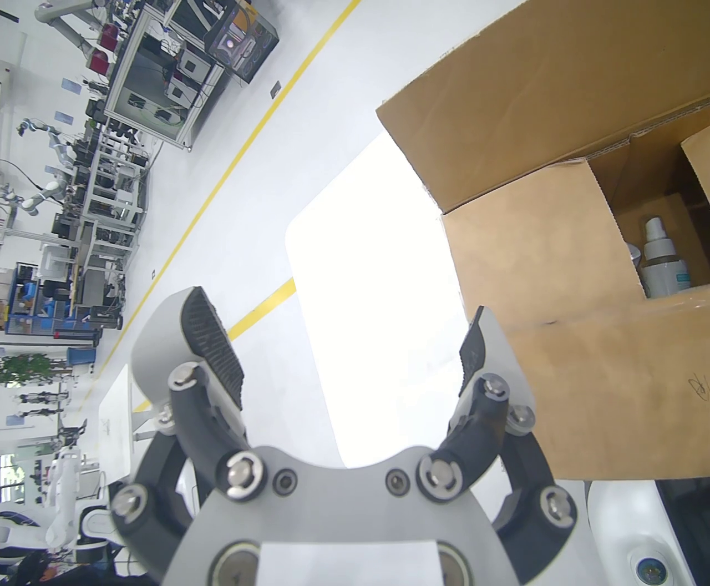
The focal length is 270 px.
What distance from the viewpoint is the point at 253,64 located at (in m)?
2.209

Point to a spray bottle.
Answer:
(662, 261)

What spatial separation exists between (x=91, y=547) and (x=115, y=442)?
0.543m

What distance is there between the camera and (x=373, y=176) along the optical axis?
533 millimetres

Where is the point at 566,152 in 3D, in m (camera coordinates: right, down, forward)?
(0.189, -0.122, 0.214)

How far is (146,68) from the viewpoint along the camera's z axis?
8.084 ft

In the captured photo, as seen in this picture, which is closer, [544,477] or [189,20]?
[544,477]

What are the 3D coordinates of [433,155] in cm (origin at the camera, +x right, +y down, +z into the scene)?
(7.1, -11.3, 21.0)

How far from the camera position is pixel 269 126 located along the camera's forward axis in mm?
2014

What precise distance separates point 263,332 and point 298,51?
209.4 centimetres

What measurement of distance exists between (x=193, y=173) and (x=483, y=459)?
11.894ft

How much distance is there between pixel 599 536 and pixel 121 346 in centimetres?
536.3

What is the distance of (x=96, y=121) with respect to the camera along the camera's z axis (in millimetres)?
3784

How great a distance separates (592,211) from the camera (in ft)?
0.614

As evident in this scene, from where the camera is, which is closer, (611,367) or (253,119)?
(611,367)

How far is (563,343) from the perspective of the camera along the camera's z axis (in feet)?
0.628

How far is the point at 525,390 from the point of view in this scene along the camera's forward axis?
88 millimetres

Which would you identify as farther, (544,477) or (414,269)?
(414,269)
